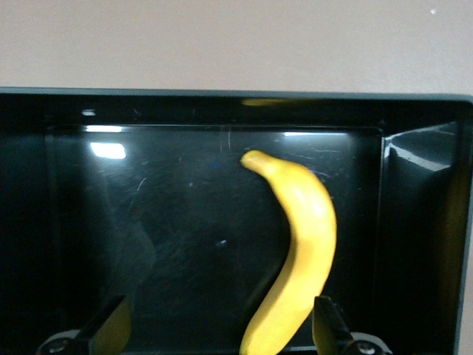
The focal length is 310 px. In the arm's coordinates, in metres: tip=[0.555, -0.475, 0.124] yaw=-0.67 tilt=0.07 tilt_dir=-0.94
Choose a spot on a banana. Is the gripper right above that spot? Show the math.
Banana: pixel (298, 256)
Where the gripper would land: (221, 249)
Offset right in the picture ≈ 0.062 m
Offset up in the picture ≈ 0.002 m
Picture right, in the arm's axes = (cos(yaw), sin(yaw)) = (cos(-0.67), sin(-0.67)) = (0.784, -0.621)
Picture up, in the arm's axes = (-sin(yaw), cos(yaw)) = (0.621, 0.784)
Move = offset right * picture right + offset up * picture up = 0.062 * (0.784, -0.621) + 0.002 * (0.621, 0.784) = (0.050, -0.037) m
New position = tip + move = (0.555, -0.475) + (0.050, -0.037) = (0.605, -0.512) m
Distance to move = sqrt(0.050^2 + (-0.037)^2) = 0.062 m
Lined up (within 0.02 m)? 0.062 >= 0.02, so no
